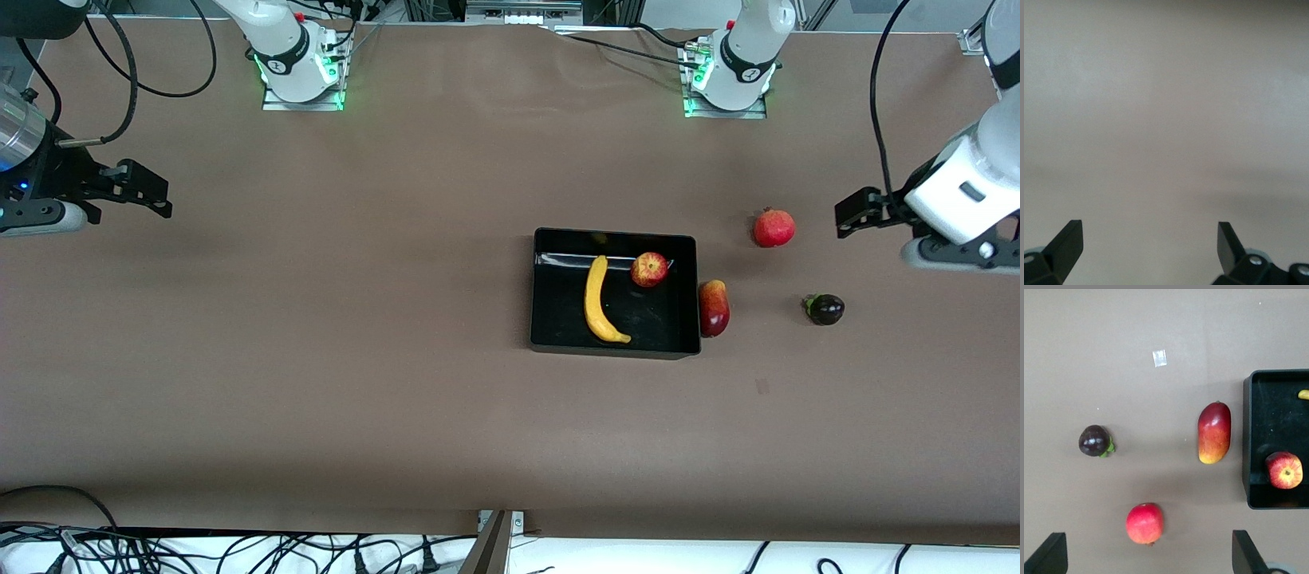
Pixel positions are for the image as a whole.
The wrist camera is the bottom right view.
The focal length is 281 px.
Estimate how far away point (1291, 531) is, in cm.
59.9
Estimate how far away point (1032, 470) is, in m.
0.610
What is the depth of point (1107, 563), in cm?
64.1
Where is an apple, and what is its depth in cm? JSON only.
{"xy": [1284, 470], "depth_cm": 51.1}
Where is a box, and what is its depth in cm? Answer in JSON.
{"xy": [1274, 409], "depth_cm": 55.6}
